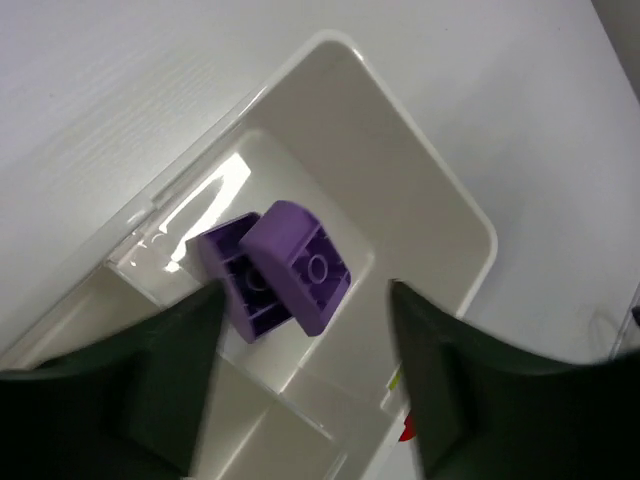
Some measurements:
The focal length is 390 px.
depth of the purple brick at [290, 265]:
171 millimeters.
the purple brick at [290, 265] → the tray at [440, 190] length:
89 millimeters.
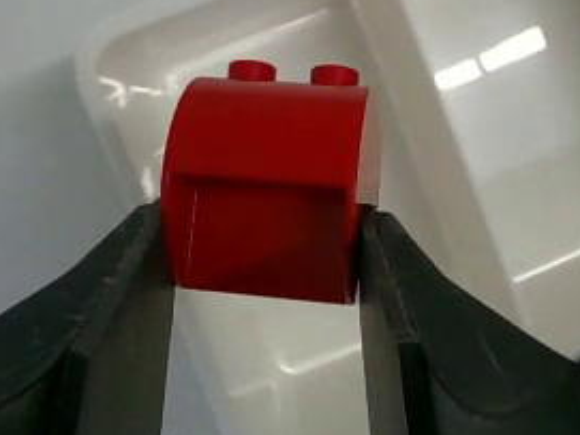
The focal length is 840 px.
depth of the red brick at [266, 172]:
134 millimeters.
